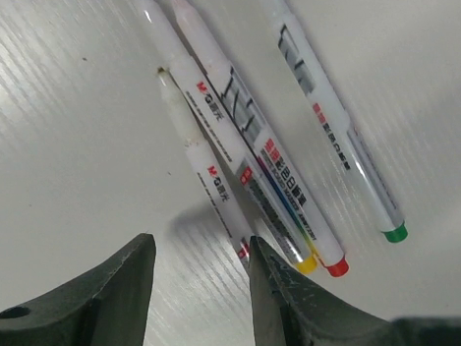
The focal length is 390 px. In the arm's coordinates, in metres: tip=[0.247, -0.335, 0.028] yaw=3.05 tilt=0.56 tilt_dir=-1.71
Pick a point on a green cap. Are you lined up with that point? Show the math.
Green cap: at (398, 235)
Spot straight below the gripper: (219, 228)
Gap right in the image ≈ 0.074 m
Gap up in the image ≈ -0.001 m
Image right, in the arm's axes = (cos(yaw), sin(yaw)) = (cos(3.05), sin(3.05)) = (-0.996, 0.091)
Image up, in the arm's axes = (-sin(yaw), cos(yaw)) = (-0.091, -0.996)
Move = gap right · image right + gap up · image up = 0.074 · (-0.996, 0.091) + (-0.001) · (-0.091, -0.996) = (-0.074, 0.008) m
New position = tip + move = (0.247, -0.335) + (-0.074, 0.008) = (0.173, -0.327) m
Distance to move = √((-0.074)² + 0.008²) = 0.074 m
Lined up (within 0.02 m)? 0.074 ≥ 0.02, so no
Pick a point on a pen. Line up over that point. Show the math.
Pen: at (295, 48)
Spot straight below the gripper: (219, 228)
Gap right in the image ≈ 0.027 m
Gap up in the image ≈ 0.071 m
Image right, in the arm's axes = (cos(yaw), sin(yaw)) = (cos(3.05), sin(3.05)) = (-0.996, 0.091)
Image up, in the arm's axes = (-sin(yaw), cos(yaw)) = (-0.091, -0.996)
Move = gap right · image right + gap up · image up = 0.027 · (-0.996, 0.091) + 0.071 · (-0.091, -0.996) = (-0.033, -0.068) m
New position = tip + move = (0.247, -0.335) + (-0.033, -0.068) = (0.214, -0.403) m
Distance to move = √((-0.033)² + (-0.068)²) = 0.076 m
Lined up to begin with (within 0.02 m)? 0.076 ≥ 0.02, so no
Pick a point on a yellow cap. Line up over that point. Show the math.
Yellow cap: at (309, 264)
Spot straight below the gripper: (219, 228)
Gap right in the image ≈ 0.039 m
Gap up in the image ≈ -0.016 m
Image right, in the arm's axes = (cos(yaw), sin(yaw)) = (cos(3.05), sin(3.05)) = (-0.996, 0.091)
Image up, in the arm's axes = (-sin(yaw), cos(yaw)) = (-0.091, -0.996)
Move = gap right · image right + gap up · image up = 0.039 · (-0.996, 0.091) + (-0.016) · (-0.091, -0.996) = (-0.037, 0.019) m
New position = tip + move = (0.247, -0.335) + (-0.037, 0.019) = (0.210, -0.316) m
Distance to move = √((-0.037)² + 0.019²) = 0.042 m
Lined up to begin with (within 0.02 m)? 0.042 ≥ 0.02, so no
